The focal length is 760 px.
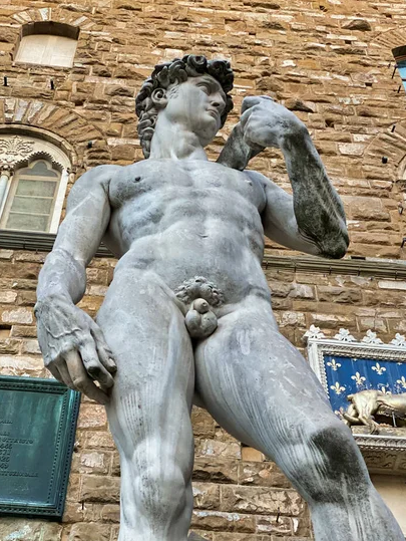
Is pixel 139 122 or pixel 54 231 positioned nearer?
pixel 139 122

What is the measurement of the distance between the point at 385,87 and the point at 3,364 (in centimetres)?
535

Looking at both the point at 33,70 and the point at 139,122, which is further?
the point at 33,70

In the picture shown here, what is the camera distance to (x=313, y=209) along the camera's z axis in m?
2.68

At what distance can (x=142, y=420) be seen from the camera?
1.98 meters

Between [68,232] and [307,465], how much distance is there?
3.89 feet

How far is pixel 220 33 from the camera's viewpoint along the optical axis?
8.79 m

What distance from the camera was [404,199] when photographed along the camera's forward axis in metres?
6.99

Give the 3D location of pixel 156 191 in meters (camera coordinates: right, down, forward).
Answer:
(-0.16, -0.28, 2.71)

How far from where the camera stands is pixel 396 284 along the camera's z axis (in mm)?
6022

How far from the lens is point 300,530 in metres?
4.29

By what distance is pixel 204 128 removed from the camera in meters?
3.17

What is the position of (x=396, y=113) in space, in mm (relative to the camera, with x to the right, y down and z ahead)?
(2024, -1636, 7959)

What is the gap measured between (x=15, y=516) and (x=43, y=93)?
188 inches

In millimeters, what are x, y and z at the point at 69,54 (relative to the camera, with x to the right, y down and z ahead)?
(-1503, -2429, 8540)

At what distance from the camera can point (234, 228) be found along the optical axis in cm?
258

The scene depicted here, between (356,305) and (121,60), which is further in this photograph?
(121,60)

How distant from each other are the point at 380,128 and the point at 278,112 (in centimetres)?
537

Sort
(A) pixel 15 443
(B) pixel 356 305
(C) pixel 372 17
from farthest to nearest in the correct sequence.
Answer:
(C) pixel 372 17 → (B) pixel 356 305 → (A) pixel 15 443

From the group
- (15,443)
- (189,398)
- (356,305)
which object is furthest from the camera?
(356,305)

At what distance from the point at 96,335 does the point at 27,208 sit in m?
4.86

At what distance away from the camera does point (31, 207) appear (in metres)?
6.76

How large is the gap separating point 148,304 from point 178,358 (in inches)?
8.1
